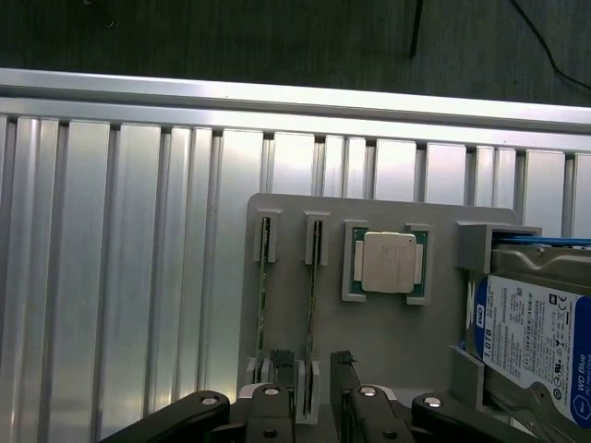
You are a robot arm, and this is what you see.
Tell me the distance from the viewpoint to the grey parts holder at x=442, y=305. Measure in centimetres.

Around 27.5cm.

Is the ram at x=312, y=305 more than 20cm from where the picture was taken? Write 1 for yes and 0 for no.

1

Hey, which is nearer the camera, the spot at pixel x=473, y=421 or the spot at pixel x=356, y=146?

The spot at pixel x=473, y=421 is closer to the camera.

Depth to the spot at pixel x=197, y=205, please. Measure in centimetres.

28.1cm, roughly.

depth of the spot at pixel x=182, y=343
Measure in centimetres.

Looks like 27.7cm.

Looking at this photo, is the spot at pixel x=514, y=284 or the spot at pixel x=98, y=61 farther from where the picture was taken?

The spot at pixel x=98, y=61 is further away.

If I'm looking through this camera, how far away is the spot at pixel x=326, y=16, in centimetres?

About 115.6cm.

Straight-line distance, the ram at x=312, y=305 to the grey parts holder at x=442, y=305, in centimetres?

I get 10.0cm.

